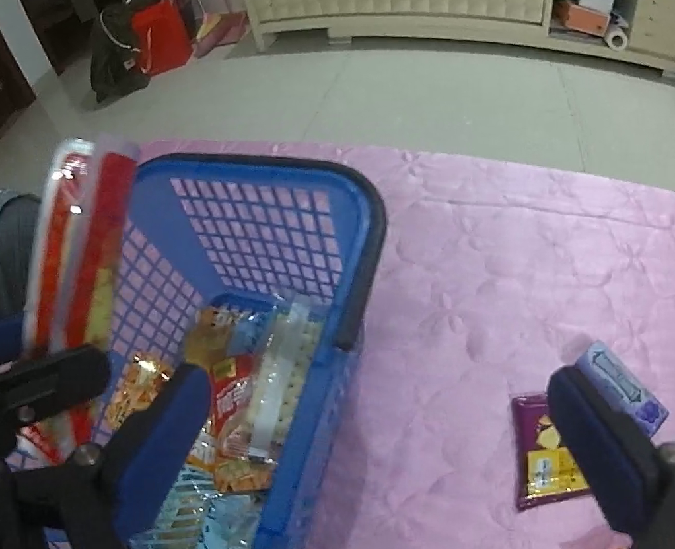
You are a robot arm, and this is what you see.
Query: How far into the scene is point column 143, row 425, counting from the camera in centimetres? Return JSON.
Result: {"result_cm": 8.0}
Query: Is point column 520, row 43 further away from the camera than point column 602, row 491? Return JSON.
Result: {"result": true}
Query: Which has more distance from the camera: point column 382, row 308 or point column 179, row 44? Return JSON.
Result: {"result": "point column 179, row 44"}
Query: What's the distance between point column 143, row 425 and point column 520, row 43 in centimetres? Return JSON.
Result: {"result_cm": 152.7}
